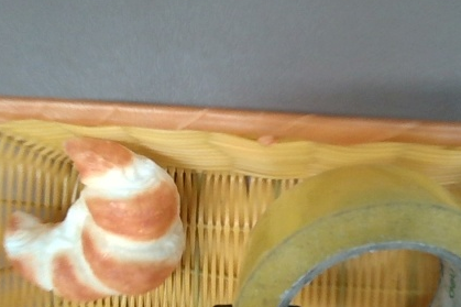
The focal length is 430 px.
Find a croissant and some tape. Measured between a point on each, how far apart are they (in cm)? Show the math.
Croissant: at (107, 230), depth ≈ 21.2 cm
Tape: at (390, 209), depth ≈ 13.3 cm
Gap across the image ≈ 12.2 cm
Depth gap = 21.2 - 13.3 = 7.9 cm
Distance = √(gap across the image² + depth gap²) = √(12.2² + 7.9²) = 14.5 cm
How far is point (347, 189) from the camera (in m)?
0.149
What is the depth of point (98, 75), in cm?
25.1
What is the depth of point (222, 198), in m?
0.260
